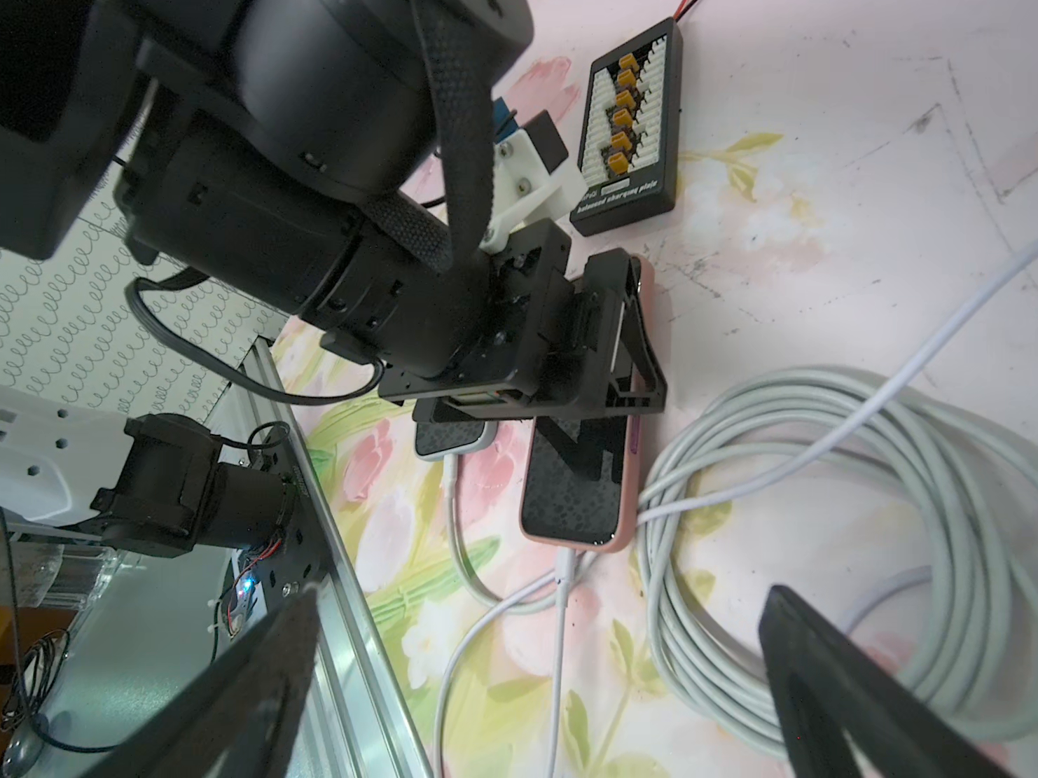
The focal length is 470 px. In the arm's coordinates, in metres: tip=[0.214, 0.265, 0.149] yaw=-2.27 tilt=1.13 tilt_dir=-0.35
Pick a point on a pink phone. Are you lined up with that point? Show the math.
Pink phone: pixel (582, 475)
Going straight down, the gripper lands at: (734, 641)
Offset right in the image ~ -0.050 m
Offset up in the image ~ 0.065 m
Image right, in the arm's axes = (cos(yaw), sin(yaw)) = (cos(-2.27), sin(-2.27)) = (-0.644, -0.765)
Image up, in the arm's axes = (-sin(yaw), cos(yaw)) = (0.765, -0.644)
Move = offset right * image right + offset up * image up = -0.050 * (-0.644, -0.765) + 0.065 * (0.765, -0.644) = (0.082, -0.004) m
New position = tip + move = (0.214, 0.265) + (0.082, -0.004) = (0.296, 0.261) m
Length of the move = sqrt(0.082**2 + (-0.004)**2) = 0.082 m
Lined up (within 0.02 m)? 0.082 >= 0.02, so no
